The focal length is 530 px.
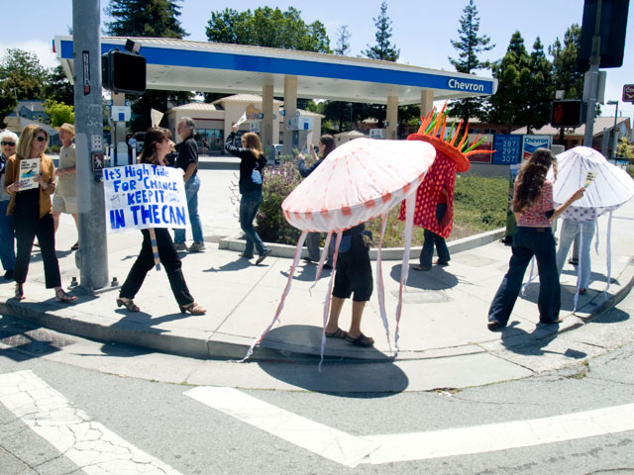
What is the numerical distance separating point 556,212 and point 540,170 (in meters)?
0.49

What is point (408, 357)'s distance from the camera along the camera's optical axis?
16.2 feet

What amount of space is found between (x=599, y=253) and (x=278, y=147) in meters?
19.6

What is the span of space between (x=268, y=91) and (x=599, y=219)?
2064 cm

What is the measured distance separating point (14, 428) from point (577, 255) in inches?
326

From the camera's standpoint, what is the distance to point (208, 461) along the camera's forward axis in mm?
3182

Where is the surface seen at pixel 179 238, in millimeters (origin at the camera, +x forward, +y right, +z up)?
(8461, -2194, -24)

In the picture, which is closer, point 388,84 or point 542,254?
point 542,254

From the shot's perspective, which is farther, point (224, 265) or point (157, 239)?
point (224, 265)

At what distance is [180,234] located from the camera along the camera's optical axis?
850 centimetres

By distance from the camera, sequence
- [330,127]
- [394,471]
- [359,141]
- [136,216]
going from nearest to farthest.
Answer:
1. [394,471]
2. [359,141]
3. [136,216]
4. [330,127]

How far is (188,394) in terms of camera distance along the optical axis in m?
4.14

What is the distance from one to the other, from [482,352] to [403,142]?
2204 millimetres

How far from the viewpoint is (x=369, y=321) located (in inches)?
228

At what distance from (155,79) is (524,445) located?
29013 millimetres

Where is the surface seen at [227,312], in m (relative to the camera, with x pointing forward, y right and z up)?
(5.76, -0.98, -0.81)

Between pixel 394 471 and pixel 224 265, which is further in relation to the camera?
pixel 224 265

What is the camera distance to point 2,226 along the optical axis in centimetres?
694

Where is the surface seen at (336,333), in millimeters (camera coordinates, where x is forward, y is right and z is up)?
(5188, 189, -947)

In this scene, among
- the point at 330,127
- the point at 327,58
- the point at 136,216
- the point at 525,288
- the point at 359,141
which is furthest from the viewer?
the point at 330,127

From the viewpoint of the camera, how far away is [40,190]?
5879 mm

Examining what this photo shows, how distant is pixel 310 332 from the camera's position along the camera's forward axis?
529 centimetres

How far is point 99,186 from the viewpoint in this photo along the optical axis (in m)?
6.15
